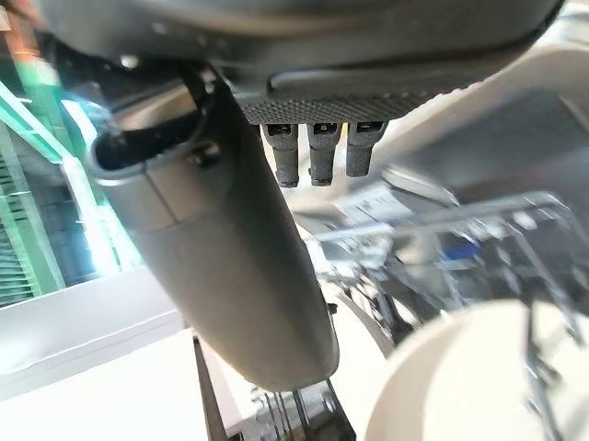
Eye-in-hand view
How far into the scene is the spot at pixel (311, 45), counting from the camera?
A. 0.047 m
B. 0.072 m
A.
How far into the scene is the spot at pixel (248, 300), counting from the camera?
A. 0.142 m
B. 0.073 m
B.
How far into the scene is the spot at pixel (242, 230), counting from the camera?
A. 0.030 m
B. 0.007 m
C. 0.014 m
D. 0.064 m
D.
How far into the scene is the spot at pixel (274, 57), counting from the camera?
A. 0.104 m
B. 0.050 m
B.
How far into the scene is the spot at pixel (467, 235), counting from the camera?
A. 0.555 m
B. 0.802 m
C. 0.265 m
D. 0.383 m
C.
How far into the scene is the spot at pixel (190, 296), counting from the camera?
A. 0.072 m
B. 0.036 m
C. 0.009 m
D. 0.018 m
A.
